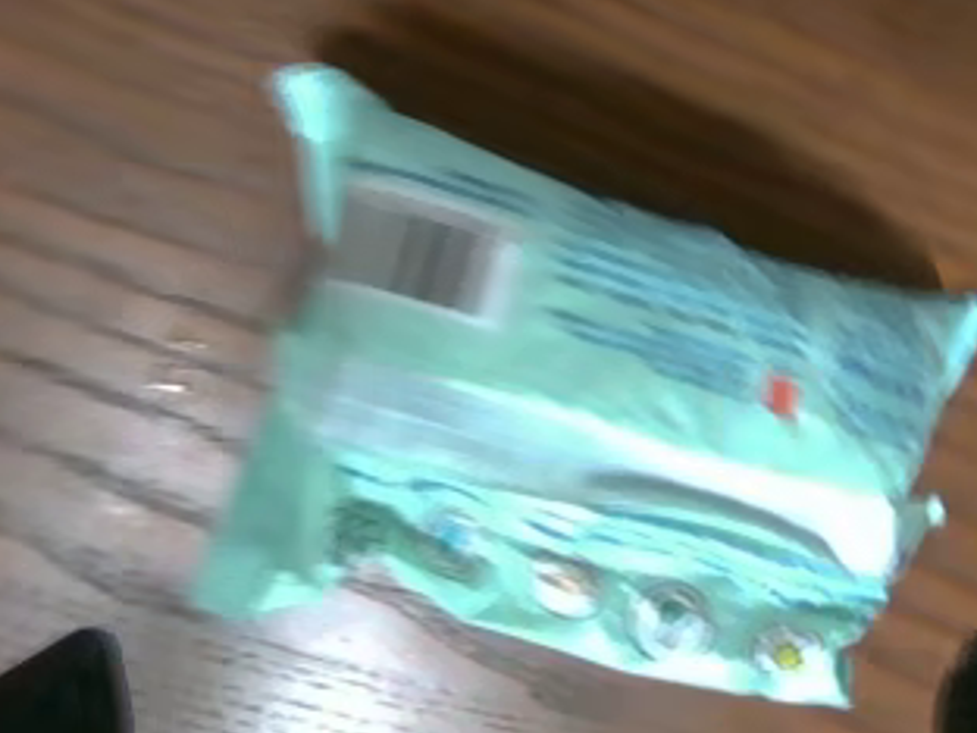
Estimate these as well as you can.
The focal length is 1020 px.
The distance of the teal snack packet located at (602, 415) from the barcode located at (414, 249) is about 3.5 cm.
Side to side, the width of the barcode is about 1.3 cm.
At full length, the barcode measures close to 2.2 cm.
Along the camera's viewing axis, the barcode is 14.2 cm out.
